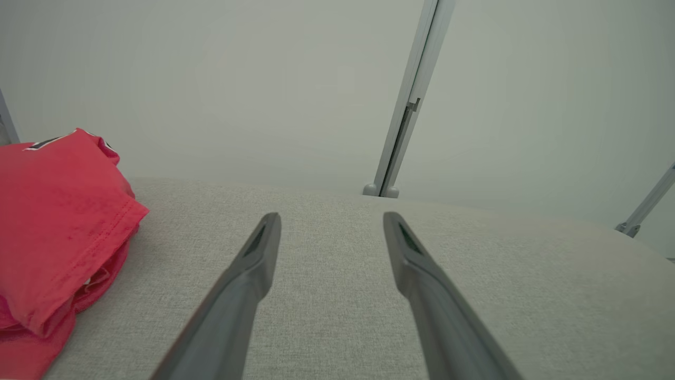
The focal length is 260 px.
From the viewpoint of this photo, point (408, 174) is 797mm away.
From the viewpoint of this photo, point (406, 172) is 793mm away.
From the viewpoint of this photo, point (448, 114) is 706mm away.
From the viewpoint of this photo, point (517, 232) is 430mm away.
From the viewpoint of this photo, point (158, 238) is 276mm away.
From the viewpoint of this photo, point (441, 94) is 675mm away.
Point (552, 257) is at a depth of 373mm.
